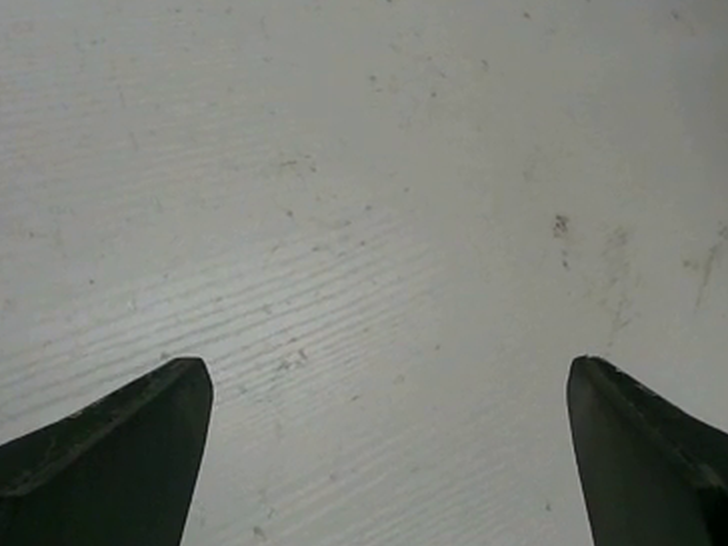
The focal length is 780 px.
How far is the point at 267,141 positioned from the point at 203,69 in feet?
0.114

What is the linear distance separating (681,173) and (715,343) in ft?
0.281

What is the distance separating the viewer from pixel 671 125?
37.7 centimetres

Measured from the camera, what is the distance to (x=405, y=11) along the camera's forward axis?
0.335 metres

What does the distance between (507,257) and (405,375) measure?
7.0 cm

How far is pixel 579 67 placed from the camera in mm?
366

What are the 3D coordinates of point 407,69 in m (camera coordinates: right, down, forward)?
(0.018, -0.084, 0.323)

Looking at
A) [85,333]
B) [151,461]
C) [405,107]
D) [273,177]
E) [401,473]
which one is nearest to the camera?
[151,461]

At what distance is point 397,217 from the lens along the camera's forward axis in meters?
0.293

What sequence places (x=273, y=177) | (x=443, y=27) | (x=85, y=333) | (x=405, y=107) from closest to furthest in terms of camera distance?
(x=85, y=333) < (x=273, y=177) < (x=405, y=107) < (x=443, y=27)

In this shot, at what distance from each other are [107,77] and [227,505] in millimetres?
147

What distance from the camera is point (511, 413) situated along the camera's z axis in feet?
0.919

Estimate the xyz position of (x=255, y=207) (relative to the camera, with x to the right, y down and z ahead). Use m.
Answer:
(-0.037, -0.023, 0.271)

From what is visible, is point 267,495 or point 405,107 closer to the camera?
point 267,495

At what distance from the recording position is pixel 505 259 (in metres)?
0.305

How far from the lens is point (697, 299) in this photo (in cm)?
33.9

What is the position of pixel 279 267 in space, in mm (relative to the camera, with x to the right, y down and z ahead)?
(-28, -2, 266)

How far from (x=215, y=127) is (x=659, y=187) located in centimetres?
20.6

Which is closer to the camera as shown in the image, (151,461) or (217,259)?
(151,461)

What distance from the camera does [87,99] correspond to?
26.2 centimetres

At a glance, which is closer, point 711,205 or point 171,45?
point 171,45

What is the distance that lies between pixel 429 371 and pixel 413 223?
0.057 meters

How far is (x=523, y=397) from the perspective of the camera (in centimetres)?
28.5
